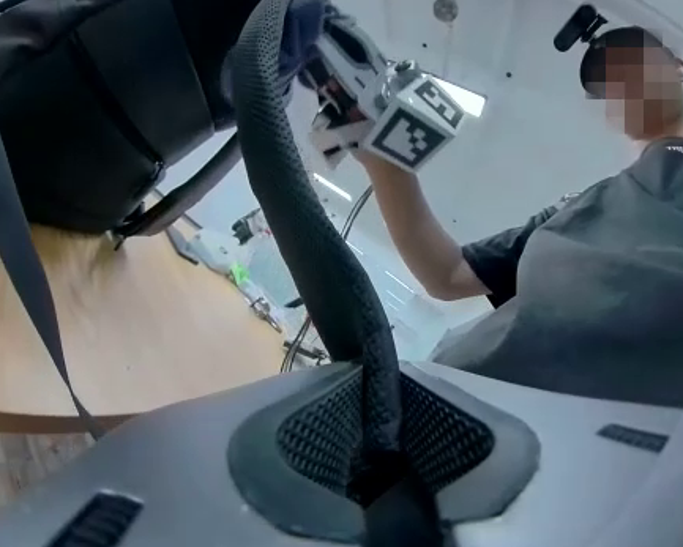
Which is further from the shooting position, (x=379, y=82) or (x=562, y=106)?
(x=562, y=106)

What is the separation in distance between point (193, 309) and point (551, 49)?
3.020m

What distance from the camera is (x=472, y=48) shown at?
1.601 meters

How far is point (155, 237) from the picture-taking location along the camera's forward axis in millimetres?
513

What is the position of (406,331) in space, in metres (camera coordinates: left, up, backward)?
(-1.536, -1.442, -5.616)

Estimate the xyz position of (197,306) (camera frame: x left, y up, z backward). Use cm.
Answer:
(28.5, -7.0, -45.1)

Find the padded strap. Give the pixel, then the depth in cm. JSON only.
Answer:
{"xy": [319, 254], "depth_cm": 10.0}

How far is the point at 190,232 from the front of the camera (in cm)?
78.1

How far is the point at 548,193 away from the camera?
2.389 m

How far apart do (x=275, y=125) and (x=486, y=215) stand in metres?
4.463

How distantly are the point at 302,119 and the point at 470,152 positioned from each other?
12.053 ft

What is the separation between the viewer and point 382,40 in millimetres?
2205

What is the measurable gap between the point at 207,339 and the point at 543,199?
3.856m

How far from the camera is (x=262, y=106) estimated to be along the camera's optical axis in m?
0.095

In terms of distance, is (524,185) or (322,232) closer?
(322,232)

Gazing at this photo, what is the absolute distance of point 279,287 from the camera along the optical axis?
238.75 inches

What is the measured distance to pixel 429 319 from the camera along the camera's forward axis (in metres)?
5.561

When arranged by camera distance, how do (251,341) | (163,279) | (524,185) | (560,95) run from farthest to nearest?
1. (524,185)
2. (560,95)
3. (251,341)
4. (163,279)
